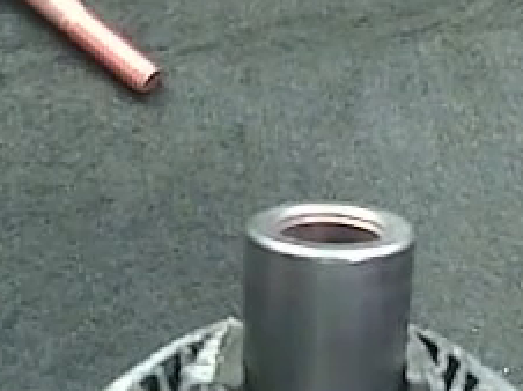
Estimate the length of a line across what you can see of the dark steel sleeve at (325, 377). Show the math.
Actual size ≈ 1.8 cm
Endpoints: (244, 374), (403, 381)
Size in pixels = sqrt((403 - 244)^2 + (381 - 374)^2) = 159 px
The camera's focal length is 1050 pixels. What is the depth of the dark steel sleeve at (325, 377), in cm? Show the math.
Depth = focal length * actual size / size in pixels = 1050 * 1.8 / 159 = 11.9 cm
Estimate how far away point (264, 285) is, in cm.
11.3
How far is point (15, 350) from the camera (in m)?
0.258
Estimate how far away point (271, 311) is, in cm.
11.3
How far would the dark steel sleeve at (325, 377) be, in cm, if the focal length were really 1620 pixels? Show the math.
Depth = focal length * actual size / size in pixels = 1620 * 1.8 / 159 = 18.3 cm
